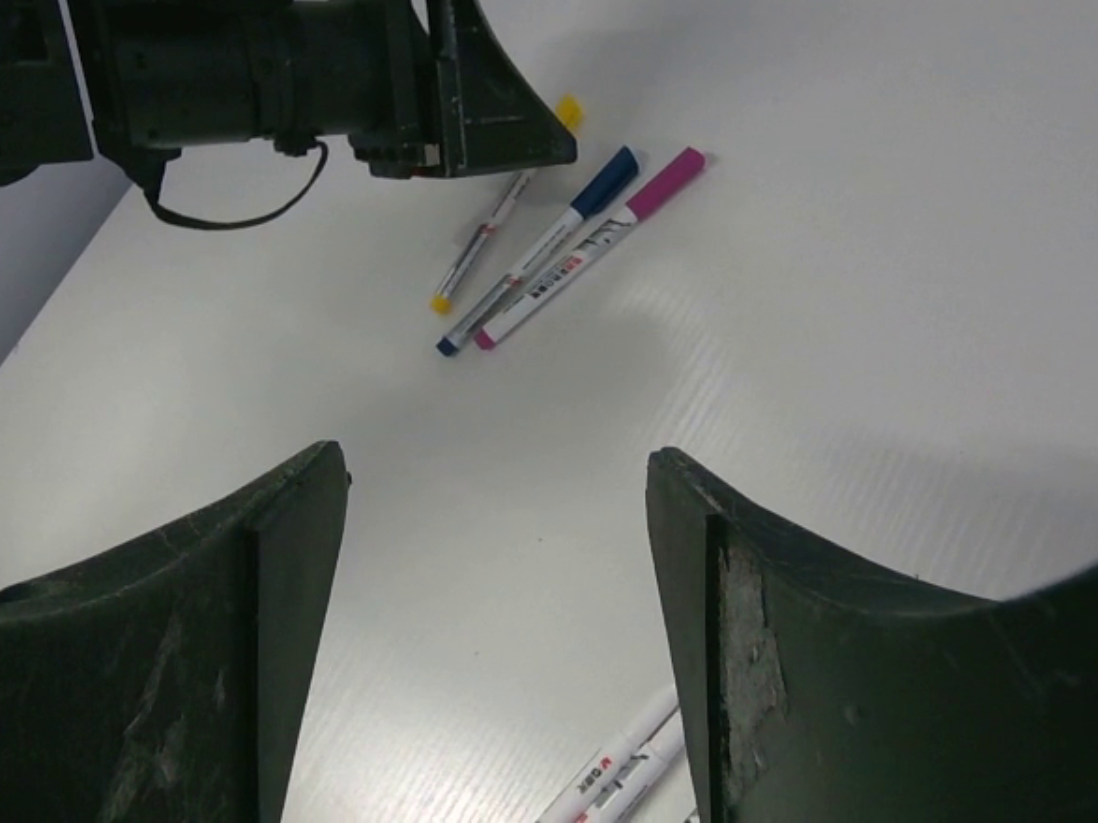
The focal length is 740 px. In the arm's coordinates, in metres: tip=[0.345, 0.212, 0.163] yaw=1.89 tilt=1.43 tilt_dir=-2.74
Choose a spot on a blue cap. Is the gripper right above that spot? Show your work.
Blue cap: pixel (620, 169)
Going straight down, the gripper lands at: (722, 600)
Gap right in the image ≈ -0.020 m
Gap up in the image ≈ 0.211 m
Image right, in the arm's axes = (cos(yaw), sin(yaw)) = (cos(1.89), sin(1.89)) = (-0.314, 0.949)
Image up, in the arm's axes = (-sin(yaw), cos(yaw)) = (-0.949, -0.314)
Move = gap right × image right + gap up × image up = -0.020 × (-0.314, 0.949) + 0.211 × (-0.949, -0.314) = (-0.194, -0.085) m
Goal = tip + move = (0.345, 0.212) + (-0.194, -0.085) = (0.151, 0.127) m
Distance to move = √((-0.194)² + (-0.085)²) = 0.212 m
Lined up (within 0.02 m)? 0.212 ≥ 0.02, so no
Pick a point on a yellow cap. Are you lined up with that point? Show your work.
Yellow cap: pixel (571, 107)
Going straight down, the gripper lands at: (722, 600)
Gap right in the image ≈ -0.045 m
Gap up in the image ≈ 0.270 m
Image right, in the arm's axes = (cos(yaw), sin(yaw)) = (cos(1.89), sin(1.89)) = (-0.314, 0.949)
Image up, in the arm's axes = (-sin(yaw), cos(yaw)) = (-0.949, -0.314)
Move = gap right × image right + gap up × image up = -0.045 × (-0.314, 0.949) + 0.270 × (-0.949, -0.314) = (-0.242, -0.127) m
Goal = tip + move = (0.345, 0.212) + (-0.242, -0.127) = (0.103, 0.085) m
Distance to move = √((-0.242)² + (-0.127)²) = 0.273 m
Lined up (within 0.02 m)? 0.273 ≥ 0.02, so no
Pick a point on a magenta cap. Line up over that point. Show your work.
Magenta cap: pixel (687, 167)
Going straight down, the gripper lands at: (722, 600)
Gap right in the image ≈ 0.014 m (measured in the arm's xy plane; from this camera angle, the point appears left of the landing spot)
Gap up in the image ≈ 0.198 m
Image right, in the arm's axes = (cos(yaw), sin(yaw)) = (cos(1.89), sin(1.89)) = (-0.314, 0.949)
Image up, in the arm's axes = (-sin(yaw), cos(yaw)) = (-0.949, -0.314)
Move = gap right × image right + gap up × image up = 0.014 × (-0.314, 0.949) + 0.198 × (-0.949, -0.314) = (-0.192, -0.049) m
Goal = tip + move = (0.345, 0.212) + (-0.192, -0.049) = (0.153, 0.163) m
Distance to move = √((-0.192)² + (-0.049)²) = 0.198 m
Lined up to begin with (within 0.02 m)? 0.198 ≥ 0.02, so no
